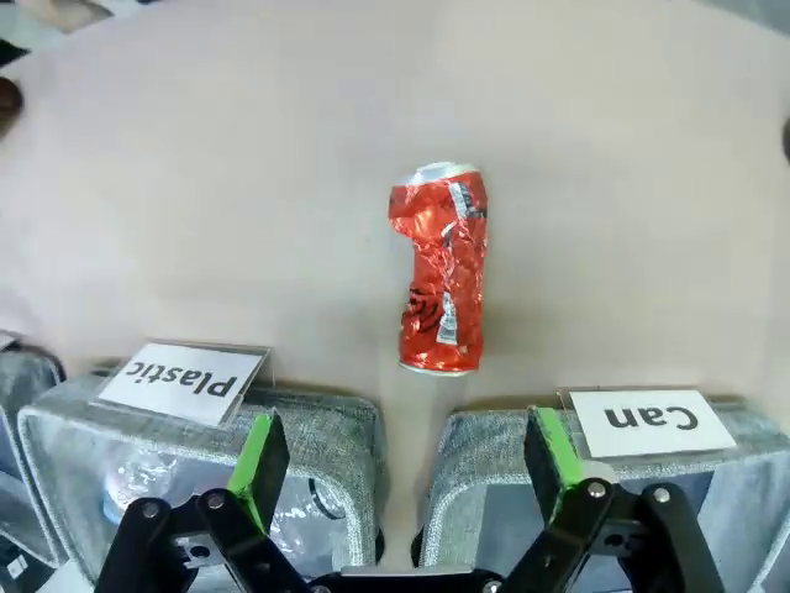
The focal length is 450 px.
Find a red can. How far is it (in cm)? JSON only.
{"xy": [440, 204], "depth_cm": 24.4}
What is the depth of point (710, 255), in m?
0.266
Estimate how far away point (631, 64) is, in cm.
24.9
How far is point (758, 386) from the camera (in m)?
0.278
